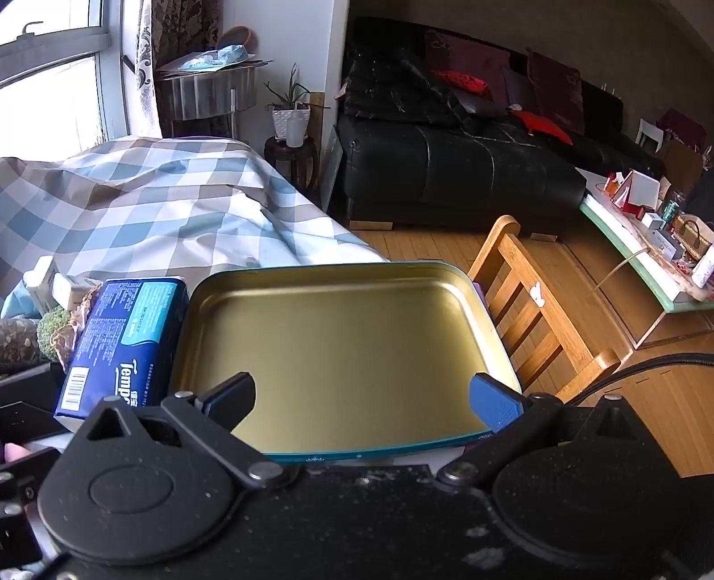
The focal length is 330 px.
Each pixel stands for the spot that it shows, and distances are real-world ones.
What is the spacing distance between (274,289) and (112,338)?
0.180m

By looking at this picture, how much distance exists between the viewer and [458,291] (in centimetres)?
36.5

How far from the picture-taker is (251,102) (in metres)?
0.864

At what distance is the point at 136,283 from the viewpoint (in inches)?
10.24

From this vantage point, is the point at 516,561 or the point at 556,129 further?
the point at 556,129

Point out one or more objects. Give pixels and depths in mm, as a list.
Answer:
- black sofa [459,164]: 974 mm
- wooden chair [532,308]: 322 mm

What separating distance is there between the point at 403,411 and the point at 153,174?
1.988 ft

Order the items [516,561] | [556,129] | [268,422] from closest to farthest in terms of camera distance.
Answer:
[516,561] < [268,422] < [556,129]

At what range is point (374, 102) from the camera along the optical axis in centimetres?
101.2

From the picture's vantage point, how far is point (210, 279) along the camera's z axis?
0.319 metres

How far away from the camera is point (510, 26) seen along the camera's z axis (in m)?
1.650

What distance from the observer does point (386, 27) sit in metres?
1.604

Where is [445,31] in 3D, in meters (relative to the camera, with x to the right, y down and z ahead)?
(0.528, -1.731, 1.645)

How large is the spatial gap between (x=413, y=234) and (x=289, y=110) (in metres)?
0.611

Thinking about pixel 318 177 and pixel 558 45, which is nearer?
pixel 318 177

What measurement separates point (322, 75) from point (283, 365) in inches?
44.27

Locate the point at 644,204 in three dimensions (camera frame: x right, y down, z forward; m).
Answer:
(1.094, -0.352, 0.930)

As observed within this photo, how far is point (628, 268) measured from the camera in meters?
1.231
